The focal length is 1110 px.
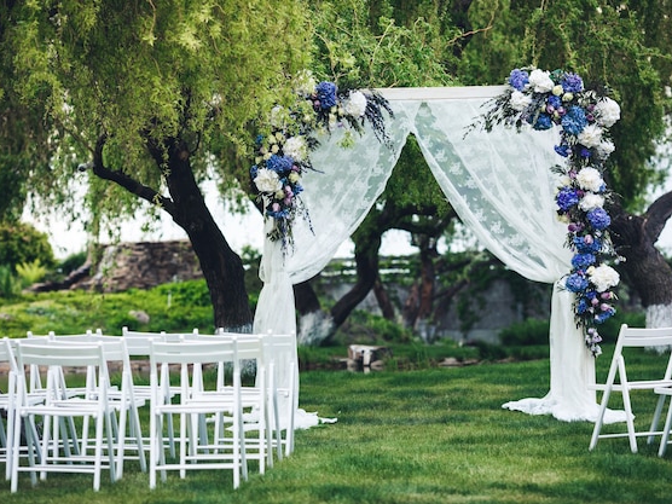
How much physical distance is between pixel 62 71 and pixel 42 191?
5.85 m

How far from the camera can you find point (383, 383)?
12910 mm

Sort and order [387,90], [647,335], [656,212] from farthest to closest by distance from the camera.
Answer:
[656,212]
[387,90]
[647,335]

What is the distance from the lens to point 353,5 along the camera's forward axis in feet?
35.4

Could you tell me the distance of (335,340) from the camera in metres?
18.4

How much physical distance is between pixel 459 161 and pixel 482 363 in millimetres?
6857

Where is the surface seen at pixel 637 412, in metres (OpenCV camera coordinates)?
(2.60, 1.39, 9.60)

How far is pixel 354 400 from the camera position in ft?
36.8

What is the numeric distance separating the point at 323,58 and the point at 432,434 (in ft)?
13.4

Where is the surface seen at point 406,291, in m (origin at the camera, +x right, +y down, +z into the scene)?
(1.37, 0.77, 21.54)

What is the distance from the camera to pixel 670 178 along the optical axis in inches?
743

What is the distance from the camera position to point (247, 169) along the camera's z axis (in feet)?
41.6

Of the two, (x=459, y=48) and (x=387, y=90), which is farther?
(x=459, y=48)

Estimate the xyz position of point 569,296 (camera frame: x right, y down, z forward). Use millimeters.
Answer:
(2001, 383, 9522)

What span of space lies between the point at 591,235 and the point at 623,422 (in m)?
1.58

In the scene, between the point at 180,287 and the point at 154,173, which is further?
the point at 180,287

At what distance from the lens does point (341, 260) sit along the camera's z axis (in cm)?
2053

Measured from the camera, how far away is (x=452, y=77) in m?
12.4

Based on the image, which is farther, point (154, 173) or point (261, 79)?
point (154, 173)

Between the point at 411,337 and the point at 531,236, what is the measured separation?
33.0ft

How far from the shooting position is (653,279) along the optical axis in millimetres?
14776

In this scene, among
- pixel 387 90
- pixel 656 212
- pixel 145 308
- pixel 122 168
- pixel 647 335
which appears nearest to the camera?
pixel 647 335

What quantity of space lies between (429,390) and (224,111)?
4662 millimetres
